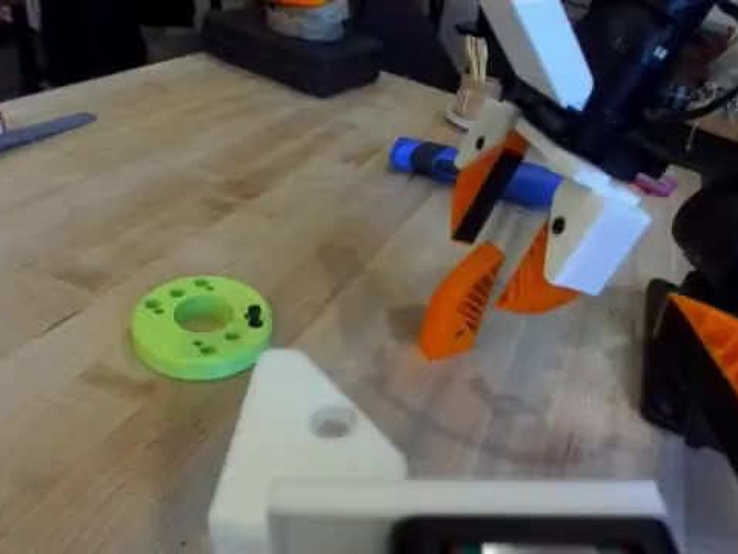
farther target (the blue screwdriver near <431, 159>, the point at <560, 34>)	The blue screwdriver near <431, 159>.
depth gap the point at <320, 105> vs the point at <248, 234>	29 centimeters.
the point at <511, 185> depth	63 centimeters.
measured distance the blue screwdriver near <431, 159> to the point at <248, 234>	24 centimeters.
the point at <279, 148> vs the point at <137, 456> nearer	The point at <137, 456>.
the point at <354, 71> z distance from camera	86 centimeters.
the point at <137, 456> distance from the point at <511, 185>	47 centimeters.
